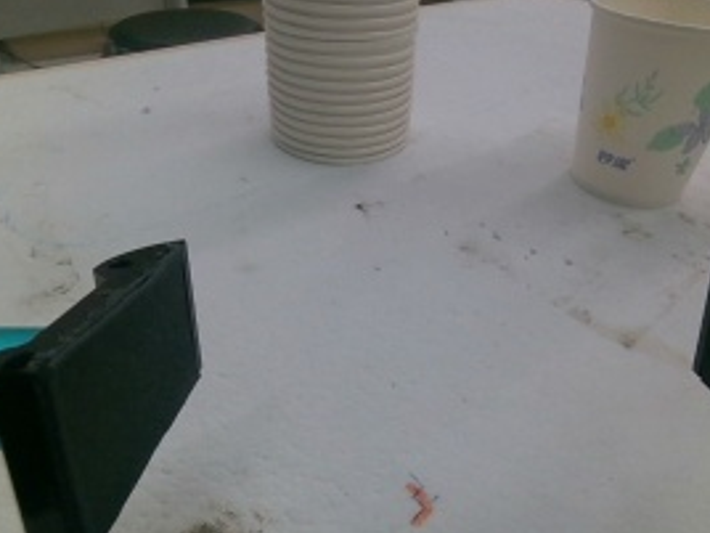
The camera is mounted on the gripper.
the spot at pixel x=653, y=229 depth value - 23.5 centimetres
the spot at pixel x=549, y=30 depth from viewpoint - 51.5 centimetres
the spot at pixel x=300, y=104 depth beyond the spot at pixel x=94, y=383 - 19.4 centimetres
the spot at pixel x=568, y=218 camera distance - 24.0 centimetres
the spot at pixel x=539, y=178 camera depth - 27.1 centimetres
